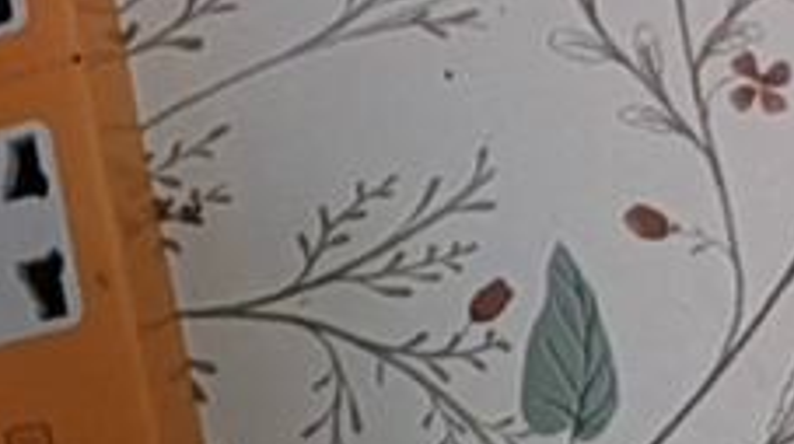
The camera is 0.207 metres above the table.
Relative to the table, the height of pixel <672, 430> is 0.000 metres.
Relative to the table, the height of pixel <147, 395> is 0.030 metres.
